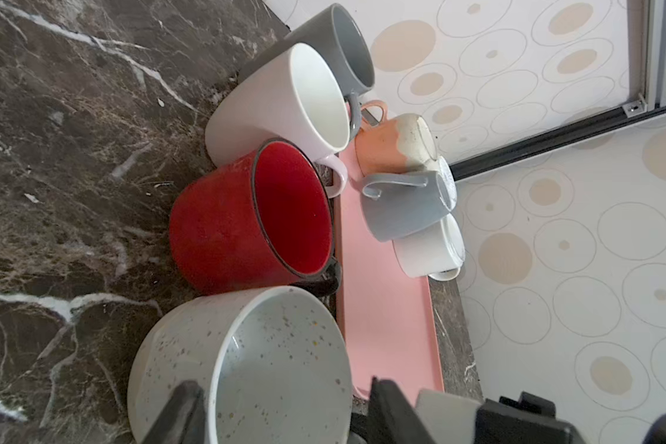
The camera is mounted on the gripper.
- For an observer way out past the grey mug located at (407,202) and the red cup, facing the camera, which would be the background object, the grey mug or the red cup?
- The red cup
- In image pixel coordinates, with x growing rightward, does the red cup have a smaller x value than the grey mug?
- Yes
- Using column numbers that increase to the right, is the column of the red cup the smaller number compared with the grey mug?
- Yes
